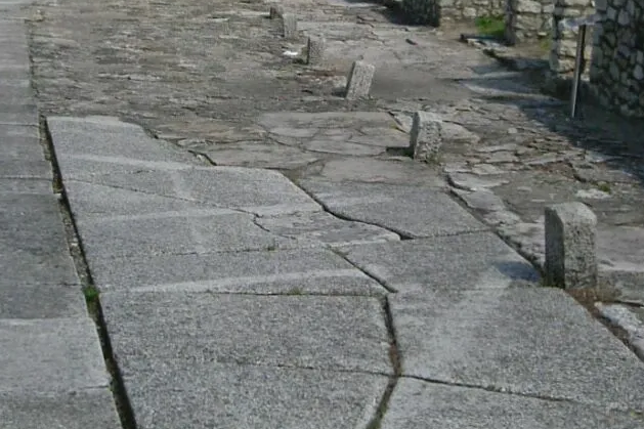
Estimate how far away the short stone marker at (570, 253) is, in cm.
553.9
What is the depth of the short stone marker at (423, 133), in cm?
857.8
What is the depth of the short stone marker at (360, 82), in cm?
1125.0
